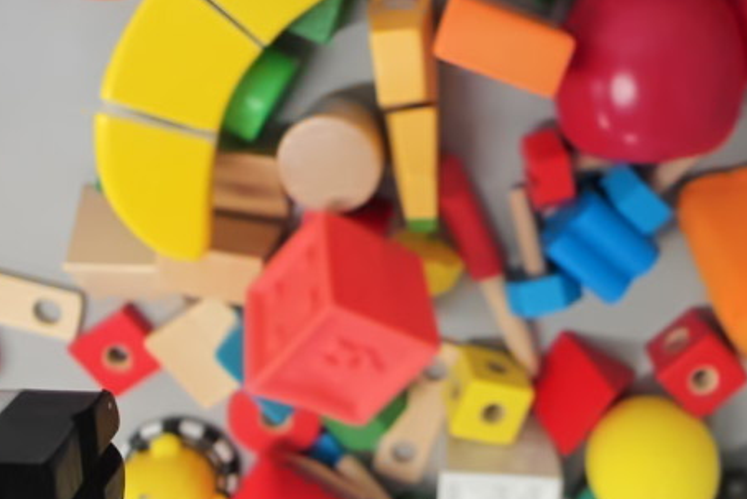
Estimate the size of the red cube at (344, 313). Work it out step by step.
True span ≈ 7.6 cm
Opposite edges: (316, 411), (370, 230)
Apparent span = sqrt((370 - 316)^2 + (411 - 230)^2) = 189 px
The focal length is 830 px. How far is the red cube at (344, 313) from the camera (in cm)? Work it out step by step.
Distance from the camera = focal length * true span / apparent span = 830 * 7.6 / 189 = 33.4 cm
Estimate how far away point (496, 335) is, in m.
0.418
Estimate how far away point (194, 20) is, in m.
0.298
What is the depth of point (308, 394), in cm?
33.1
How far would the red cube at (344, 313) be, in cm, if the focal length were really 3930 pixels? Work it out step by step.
Distance from the camera = focal length * true span / apparent span = 3930 * 7.6 / 189 = 158.0 cm
